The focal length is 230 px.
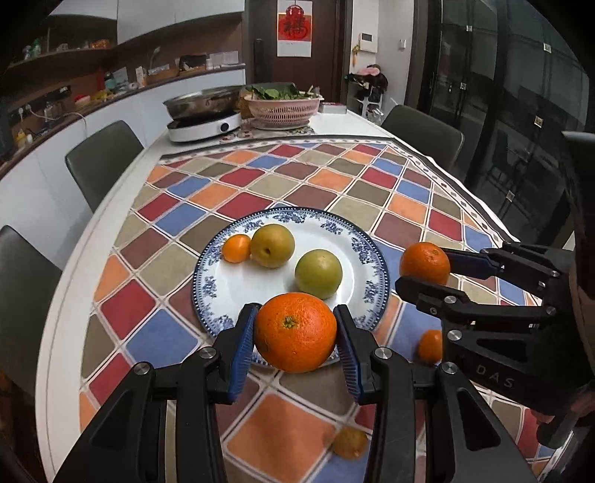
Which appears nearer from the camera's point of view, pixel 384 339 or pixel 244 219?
pixel 384 339

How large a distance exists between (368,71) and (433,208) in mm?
1967

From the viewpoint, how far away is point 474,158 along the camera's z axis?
3.391 ft

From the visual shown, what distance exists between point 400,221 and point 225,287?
0.900ft

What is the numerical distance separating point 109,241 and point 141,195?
137mm

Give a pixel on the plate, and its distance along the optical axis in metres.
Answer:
(238, 286), 0.242 metres

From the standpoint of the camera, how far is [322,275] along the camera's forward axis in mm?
215

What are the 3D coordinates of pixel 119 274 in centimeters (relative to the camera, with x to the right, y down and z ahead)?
(-24.6, 3.0, 25.0)

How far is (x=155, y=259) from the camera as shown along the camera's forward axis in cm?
27.0

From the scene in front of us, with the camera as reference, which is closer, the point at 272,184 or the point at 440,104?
the point at 272,184

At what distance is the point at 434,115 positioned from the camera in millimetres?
1325

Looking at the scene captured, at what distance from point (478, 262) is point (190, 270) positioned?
291 mm

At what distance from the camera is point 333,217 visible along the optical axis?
12.15 inches

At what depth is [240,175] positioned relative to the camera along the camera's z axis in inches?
16.68

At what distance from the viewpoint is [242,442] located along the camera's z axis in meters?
0.14

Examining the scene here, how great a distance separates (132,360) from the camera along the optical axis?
0.17 m

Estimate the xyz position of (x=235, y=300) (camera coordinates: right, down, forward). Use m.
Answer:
(-0.062, 0.050, 0.229)

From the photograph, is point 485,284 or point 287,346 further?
point 485,284
